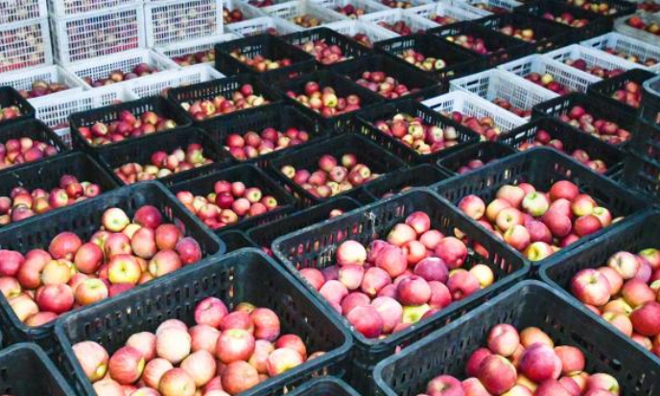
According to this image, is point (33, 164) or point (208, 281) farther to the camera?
point (33, 164)

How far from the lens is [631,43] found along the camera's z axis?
4543 mm

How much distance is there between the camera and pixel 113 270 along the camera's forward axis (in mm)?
2202

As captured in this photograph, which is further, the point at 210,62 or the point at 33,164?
the point at 210,62

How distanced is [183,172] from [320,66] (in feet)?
4.63

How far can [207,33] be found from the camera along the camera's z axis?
180 inches

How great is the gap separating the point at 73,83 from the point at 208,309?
2347mm

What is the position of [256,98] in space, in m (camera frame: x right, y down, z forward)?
(-0.37, -0.50, 3.79)

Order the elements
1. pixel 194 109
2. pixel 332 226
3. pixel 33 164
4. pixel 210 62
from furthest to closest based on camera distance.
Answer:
pixel 210 62 → pixel 194 109 → pixel 33 164 → pixel 332 226

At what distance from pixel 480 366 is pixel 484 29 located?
298cm

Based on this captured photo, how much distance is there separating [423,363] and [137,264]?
91 centimetres

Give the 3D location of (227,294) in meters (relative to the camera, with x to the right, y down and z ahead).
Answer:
(-0.29, 0.27, 2.14)

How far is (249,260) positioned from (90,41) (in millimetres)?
2493

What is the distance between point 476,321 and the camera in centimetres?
198

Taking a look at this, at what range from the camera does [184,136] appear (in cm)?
330

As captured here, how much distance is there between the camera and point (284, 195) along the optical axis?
113 inches

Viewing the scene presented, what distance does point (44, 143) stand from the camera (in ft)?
10.8

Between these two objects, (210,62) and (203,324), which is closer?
(203,324)

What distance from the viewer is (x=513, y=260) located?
2209mm

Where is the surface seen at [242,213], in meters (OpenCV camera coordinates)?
(-0.33, 0.06, 2.84)

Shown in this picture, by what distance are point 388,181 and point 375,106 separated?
684mm

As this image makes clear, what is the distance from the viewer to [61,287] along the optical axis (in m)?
2.09

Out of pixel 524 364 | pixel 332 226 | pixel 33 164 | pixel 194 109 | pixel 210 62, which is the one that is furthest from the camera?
pixel 210 62
